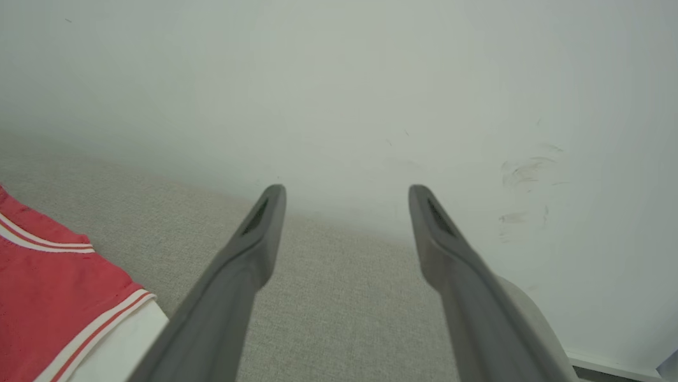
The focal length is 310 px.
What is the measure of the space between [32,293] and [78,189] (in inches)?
7.51

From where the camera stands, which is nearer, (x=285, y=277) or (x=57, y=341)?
(x=57, y=341)

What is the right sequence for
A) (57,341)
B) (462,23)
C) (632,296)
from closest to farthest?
(57,341) → (462,23) → (632,296)

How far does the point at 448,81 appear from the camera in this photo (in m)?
0.474

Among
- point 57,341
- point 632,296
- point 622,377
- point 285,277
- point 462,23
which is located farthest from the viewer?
point 622,377

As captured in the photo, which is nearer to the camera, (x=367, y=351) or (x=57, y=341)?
(x=57, y=341)

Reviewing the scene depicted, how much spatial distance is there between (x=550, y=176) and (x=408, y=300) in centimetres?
35.5

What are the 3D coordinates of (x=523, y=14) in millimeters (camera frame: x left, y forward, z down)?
(-262, 418, -250)

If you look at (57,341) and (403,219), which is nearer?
(57,341)

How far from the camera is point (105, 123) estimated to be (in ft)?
1.960

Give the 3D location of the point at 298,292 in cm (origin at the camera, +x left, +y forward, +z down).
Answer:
(4.2, 32.5, 10.4)

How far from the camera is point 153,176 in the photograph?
0.459 meters

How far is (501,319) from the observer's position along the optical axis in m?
0.064

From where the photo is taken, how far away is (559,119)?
1.554ft

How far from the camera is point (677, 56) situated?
0.407 metres

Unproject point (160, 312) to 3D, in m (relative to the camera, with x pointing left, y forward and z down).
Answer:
(0.152, 0.267, 0.103)

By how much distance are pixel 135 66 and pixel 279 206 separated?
600 millimetres

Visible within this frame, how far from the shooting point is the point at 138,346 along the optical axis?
237 millimetres

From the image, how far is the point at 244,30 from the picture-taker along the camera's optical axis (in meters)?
0.484

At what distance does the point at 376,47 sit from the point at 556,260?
524 millimetres

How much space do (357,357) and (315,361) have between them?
39 mm

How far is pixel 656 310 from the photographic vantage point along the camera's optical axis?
613 mm

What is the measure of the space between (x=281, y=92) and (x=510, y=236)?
1.623ft
